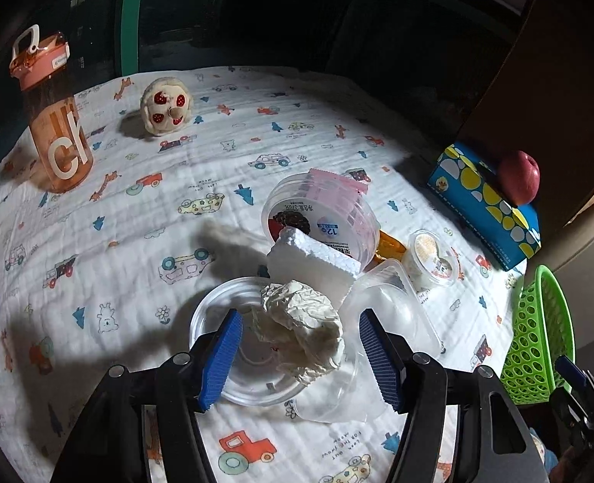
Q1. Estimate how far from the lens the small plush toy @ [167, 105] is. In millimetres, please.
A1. 241mm

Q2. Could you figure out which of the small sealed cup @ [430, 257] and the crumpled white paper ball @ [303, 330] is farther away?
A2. the small sealed cup

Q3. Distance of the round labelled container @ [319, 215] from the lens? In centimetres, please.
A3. 15.5cm

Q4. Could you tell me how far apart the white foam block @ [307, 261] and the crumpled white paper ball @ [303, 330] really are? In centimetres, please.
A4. 4.7cm

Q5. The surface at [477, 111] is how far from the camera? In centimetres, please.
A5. 32.2cm

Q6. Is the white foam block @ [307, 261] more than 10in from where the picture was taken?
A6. nope

